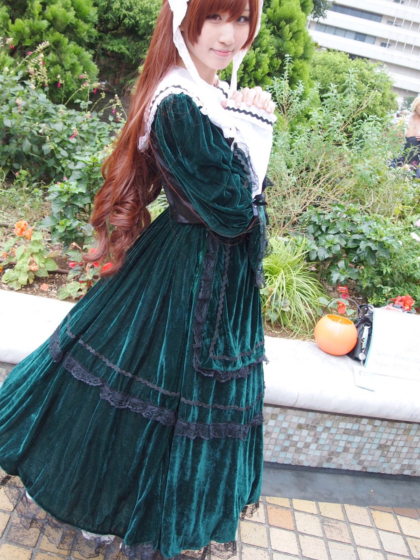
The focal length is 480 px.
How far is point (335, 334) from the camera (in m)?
2.227
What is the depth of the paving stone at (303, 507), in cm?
201.2
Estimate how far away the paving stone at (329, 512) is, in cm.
201.4
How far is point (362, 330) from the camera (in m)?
2.221
